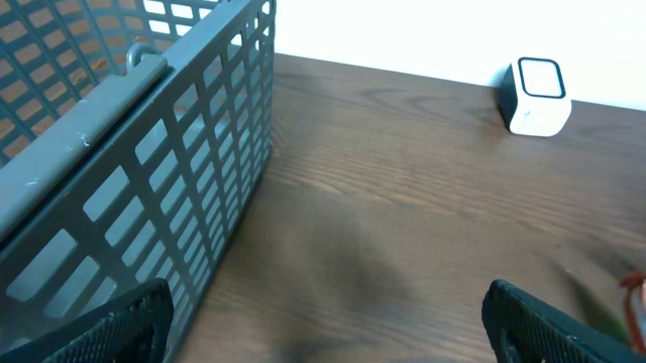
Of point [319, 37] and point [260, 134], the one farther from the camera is point [319, 37].
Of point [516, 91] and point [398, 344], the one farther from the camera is point [516, 91].
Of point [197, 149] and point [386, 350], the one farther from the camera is point [386, 350].
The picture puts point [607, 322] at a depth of 36 cm.
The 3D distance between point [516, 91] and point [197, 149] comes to 53 cm.
